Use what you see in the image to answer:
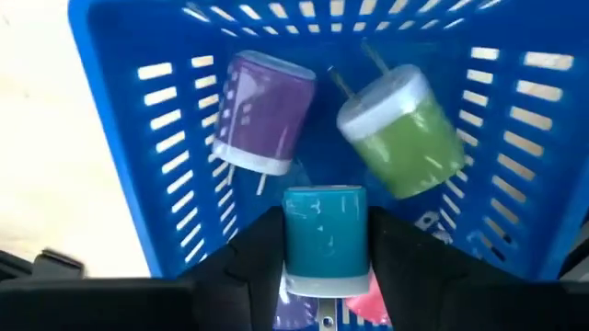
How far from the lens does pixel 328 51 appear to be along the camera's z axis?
0.117 meters

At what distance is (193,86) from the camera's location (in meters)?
0.109

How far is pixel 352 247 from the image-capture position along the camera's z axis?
9.7 centimetres

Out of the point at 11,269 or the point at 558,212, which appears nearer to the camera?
the point at 558,212

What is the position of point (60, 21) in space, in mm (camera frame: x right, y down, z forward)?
(-99, -61, 124)

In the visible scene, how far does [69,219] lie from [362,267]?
17.0 centimetres

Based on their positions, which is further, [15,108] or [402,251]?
[15,108]

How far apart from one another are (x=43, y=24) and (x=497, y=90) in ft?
0.589

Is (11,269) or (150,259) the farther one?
(11,269)

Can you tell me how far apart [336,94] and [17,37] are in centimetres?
14.0

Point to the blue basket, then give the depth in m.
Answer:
(121, 109), 0.080 m

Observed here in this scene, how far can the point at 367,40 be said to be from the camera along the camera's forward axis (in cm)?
11.4

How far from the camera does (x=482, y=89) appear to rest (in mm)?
107

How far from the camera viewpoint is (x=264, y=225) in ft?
0.284

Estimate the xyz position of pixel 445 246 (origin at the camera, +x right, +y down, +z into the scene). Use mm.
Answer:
(37, 20, 74)

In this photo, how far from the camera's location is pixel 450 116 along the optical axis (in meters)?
0.122

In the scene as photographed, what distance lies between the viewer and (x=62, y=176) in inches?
6.23

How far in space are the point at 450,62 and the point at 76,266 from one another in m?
0.233
